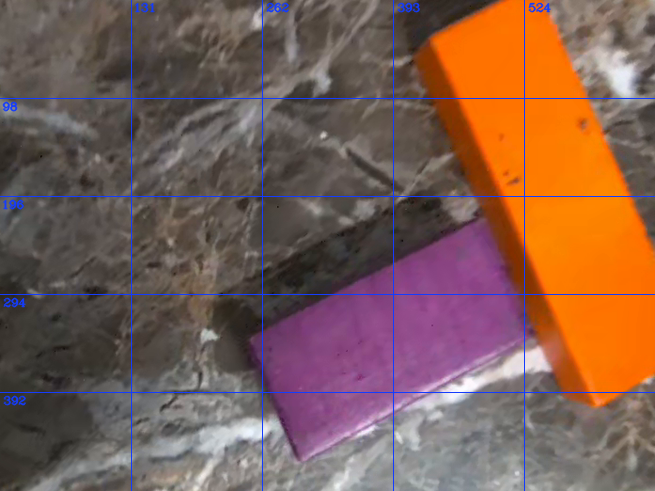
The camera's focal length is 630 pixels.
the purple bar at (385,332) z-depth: 13.9 centimetres
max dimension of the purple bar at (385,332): 5.9 centimetres
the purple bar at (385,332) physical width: 2.8 centimetres
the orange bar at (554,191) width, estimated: 3.2 centimetres
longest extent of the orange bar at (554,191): 8.8 centimetres
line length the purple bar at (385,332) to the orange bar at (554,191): 4.9 centimetres
